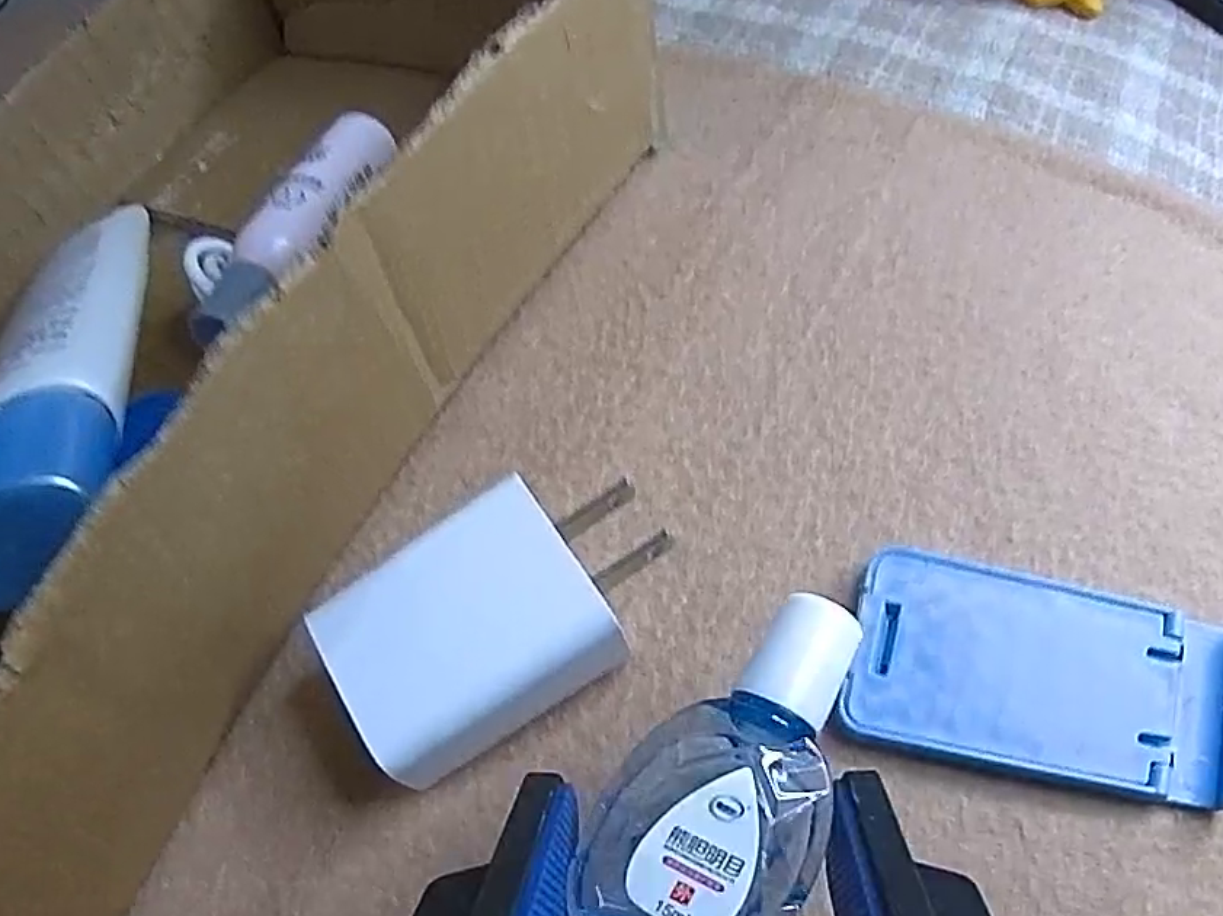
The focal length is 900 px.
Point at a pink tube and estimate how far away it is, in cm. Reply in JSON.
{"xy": [310, 191], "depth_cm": 17.9}
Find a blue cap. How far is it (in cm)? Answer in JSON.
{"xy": [25, 483], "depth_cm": 12.4}
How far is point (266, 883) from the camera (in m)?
0.15
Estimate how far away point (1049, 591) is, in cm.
15.8
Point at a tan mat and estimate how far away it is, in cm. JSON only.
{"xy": [1132, 314], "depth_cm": 18.7}
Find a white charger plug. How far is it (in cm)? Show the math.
Position in the image: (463, 663)
Opposite edges: (441, 522), (557, 704)
Size in the image = √((557 - 441)² + (704 - 522)²) = 216 px
True size ≈ 3.7 cm
Depth = focal length · true size / size in the image = 900 · 3.7 / 216 = 15.4 cm
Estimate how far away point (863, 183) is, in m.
0.21
